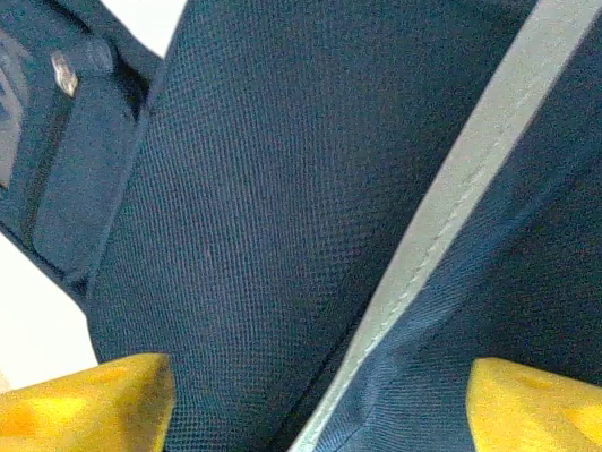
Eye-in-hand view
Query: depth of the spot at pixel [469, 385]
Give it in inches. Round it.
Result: 4 in
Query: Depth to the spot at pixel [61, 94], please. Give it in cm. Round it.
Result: 19 cm
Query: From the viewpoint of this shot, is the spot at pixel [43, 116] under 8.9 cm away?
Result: No
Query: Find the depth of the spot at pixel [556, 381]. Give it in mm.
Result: 78 mm
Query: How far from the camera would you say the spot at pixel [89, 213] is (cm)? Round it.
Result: 20 cm
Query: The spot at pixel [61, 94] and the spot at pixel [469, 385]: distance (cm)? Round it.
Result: 19 cm
